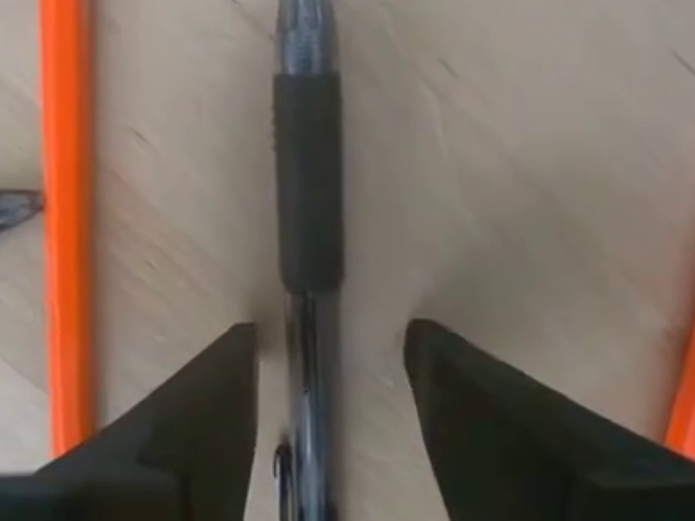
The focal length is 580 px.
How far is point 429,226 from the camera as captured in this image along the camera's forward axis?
94mm

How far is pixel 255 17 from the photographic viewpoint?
0.274 ft

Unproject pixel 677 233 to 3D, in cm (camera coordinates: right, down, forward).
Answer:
(5.2, -0.4, 9.6)

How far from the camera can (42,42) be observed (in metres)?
0.081

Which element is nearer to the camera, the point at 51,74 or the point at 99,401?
the point at 51,74

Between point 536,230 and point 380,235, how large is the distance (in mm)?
25

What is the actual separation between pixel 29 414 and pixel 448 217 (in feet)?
0.273

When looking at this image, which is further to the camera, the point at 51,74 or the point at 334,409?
the point at 334,409

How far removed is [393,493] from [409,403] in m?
0.020

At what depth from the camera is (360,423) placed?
0.106m

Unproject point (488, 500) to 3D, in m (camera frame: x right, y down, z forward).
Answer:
(0.018, 0.031, 0.077)

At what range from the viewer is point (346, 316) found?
0.099m

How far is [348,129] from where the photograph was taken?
90 mm

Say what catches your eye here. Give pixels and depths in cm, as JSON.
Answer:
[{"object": "orange pencil", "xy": [63, 165], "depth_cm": 8.6}]

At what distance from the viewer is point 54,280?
92 millimetres

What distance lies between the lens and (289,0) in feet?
0.263

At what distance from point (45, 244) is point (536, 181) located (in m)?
0.080
